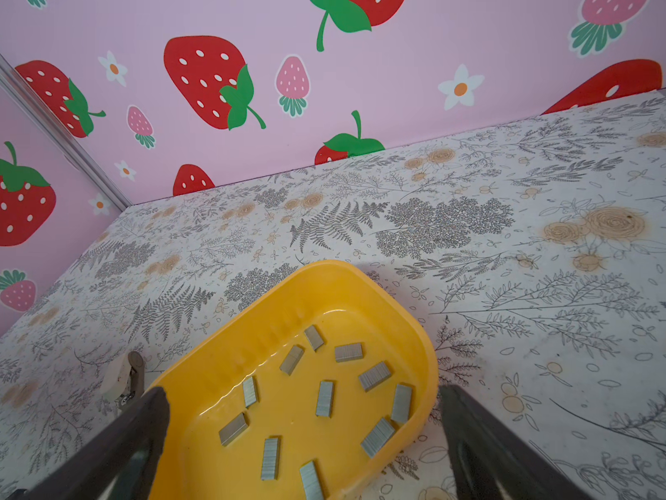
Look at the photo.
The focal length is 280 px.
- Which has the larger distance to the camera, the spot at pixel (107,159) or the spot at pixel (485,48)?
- the spot at pixel (107,159)
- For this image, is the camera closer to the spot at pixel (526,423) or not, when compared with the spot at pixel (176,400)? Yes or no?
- yes
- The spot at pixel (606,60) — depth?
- approx. 0.423 meters
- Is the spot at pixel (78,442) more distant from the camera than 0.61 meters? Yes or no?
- no
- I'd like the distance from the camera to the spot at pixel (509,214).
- approx. 0.343 meters
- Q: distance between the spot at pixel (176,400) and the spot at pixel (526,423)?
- approx. 0.289 meters
